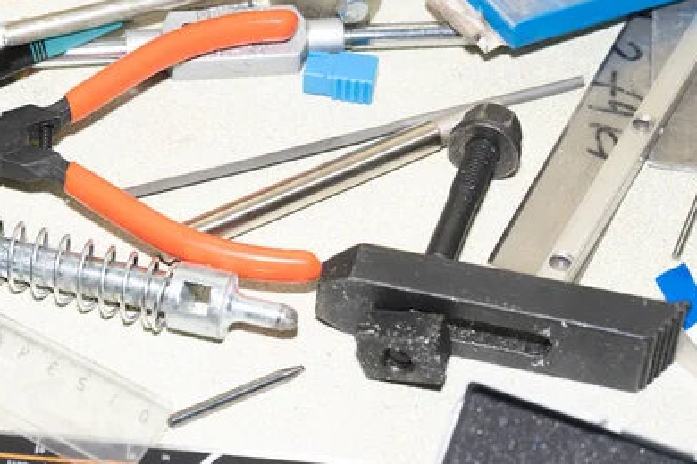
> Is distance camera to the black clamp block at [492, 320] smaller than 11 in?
no
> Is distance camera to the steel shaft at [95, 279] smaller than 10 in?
no
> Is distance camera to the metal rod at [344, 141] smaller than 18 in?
no
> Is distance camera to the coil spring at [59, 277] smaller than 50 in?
yes
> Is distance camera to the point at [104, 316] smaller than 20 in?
no
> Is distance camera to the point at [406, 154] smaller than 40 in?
yes
